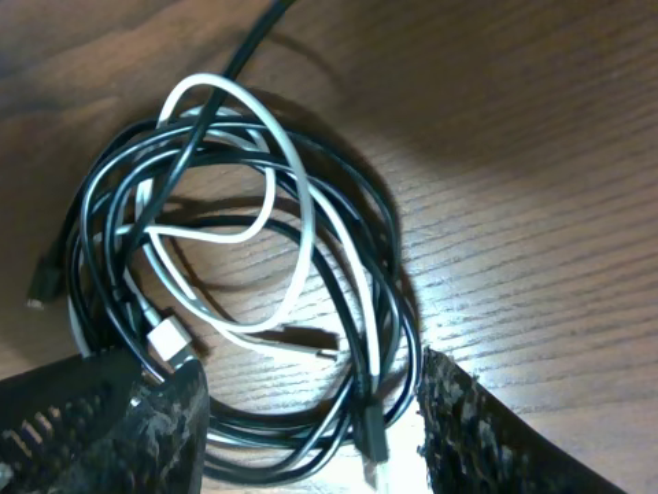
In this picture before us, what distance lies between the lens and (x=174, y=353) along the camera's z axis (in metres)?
0.182

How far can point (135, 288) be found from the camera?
0.177 m

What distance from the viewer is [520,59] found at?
5.42 inches

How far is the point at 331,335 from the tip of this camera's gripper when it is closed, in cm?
7.8

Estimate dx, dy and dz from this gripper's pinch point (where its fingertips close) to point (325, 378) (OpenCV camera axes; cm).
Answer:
(0.4, 1.8, 8.3)

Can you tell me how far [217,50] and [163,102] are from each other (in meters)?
0.028

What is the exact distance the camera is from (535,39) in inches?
5.34

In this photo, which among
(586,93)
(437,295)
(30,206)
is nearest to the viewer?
(586,93)

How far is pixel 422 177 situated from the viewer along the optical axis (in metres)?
0.151

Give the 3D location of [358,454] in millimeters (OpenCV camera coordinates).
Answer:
(12, 86, 184)

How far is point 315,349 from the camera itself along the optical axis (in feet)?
0.573

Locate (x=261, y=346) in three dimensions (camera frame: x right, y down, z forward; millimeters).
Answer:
(-27, 40, 178)

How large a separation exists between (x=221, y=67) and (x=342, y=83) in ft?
0.142

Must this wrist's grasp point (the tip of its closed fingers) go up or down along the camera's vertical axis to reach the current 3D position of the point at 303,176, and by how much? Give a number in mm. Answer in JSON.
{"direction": "up", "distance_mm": 58}

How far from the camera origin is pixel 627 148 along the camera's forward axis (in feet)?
0.456

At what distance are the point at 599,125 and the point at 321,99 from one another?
0.086m

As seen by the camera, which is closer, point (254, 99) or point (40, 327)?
point (254, 99)

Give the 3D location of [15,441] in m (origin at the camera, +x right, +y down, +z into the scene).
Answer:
(-0.090, 0.056, 0.122)

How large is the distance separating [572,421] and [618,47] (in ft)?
0.410

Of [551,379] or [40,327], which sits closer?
[551,379]

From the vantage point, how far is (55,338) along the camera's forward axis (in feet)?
0.648

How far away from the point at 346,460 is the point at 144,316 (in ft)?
0.337

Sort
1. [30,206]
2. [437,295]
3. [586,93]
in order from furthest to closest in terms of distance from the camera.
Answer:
[30,206]
[437,295]
[586,93]

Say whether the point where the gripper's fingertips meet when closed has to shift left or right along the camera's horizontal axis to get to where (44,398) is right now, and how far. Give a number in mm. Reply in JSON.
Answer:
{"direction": "left", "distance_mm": 85}

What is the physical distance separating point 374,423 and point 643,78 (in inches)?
5.54

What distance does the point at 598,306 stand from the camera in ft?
0.500

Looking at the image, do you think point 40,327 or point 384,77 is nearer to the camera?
point 384,77
